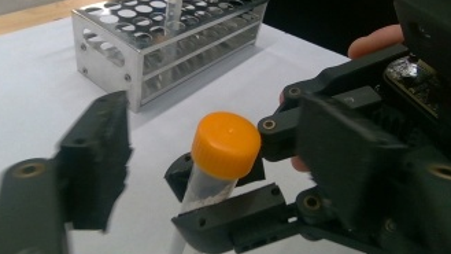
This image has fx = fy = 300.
### Looking at this photo, is the perforated metal rack located at (137, 58) or the orange cap located at (226, 139) farther from where the picture was taken?
1: the perforated metal rack 2: the orange cap
1: the perforated metal rack

### Check whether the width of the orange cap located at (226, 139) is under 4 centimetres.
1: No 2: Yes
2: Yes

